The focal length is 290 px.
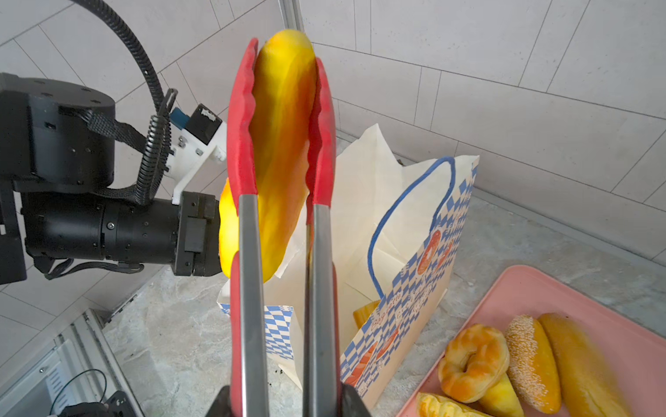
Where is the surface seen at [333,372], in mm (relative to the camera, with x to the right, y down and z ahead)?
(0, 42, 79)

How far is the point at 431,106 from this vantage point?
0.639m

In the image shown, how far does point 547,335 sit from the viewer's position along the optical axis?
0.443 metres

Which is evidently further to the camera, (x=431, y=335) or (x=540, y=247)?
(x=540, y=247)

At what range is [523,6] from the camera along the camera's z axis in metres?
0.465

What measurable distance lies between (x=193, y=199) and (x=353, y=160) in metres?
0.210

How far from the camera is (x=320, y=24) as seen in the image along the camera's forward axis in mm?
682

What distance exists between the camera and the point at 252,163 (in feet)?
0.350

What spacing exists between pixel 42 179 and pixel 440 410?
0.459m

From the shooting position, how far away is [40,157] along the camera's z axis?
162 millimetres

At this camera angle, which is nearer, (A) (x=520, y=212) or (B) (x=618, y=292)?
(B) (x=618, y=292)

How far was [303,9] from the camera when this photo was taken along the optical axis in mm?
687

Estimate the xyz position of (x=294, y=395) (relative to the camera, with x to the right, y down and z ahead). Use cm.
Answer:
(-6.3, 28.2, 45.1)

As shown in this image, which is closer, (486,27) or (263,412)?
(263,412)

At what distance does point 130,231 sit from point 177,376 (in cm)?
39.9

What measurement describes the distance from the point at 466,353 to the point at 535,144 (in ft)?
1.144

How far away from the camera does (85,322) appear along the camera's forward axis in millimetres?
552

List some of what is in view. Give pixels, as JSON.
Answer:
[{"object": "pink tray", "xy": [664, 350]}]
